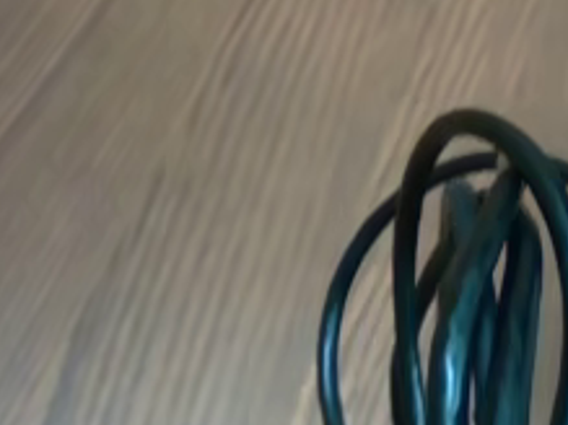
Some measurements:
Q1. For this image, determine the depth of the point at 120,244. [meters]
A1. 0.486

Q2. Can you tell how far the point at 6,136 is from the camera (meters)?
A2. 0.538

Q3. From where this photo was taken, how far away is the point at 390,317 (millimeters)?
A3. 446

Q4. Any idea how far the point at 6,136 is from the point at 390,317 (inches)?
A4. 9.7

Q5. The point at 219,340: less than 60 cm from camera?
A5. Yes.

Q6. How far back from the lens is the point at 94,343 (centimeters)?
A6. 44.9

